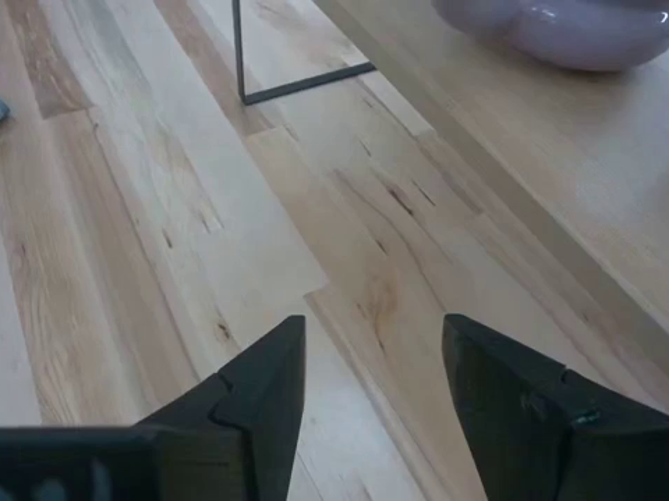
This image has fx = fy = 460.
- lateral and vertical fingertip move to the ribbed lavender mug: Right 0.089 m, up 0.073 m.
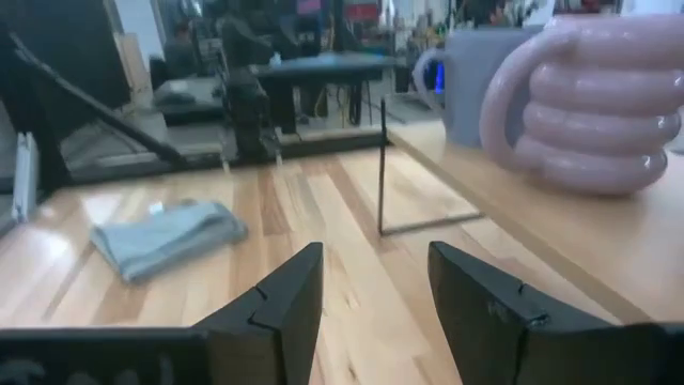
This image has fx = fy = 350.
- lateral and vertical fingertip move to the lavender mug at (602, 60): Right 0.135 m, up 0.058 m.
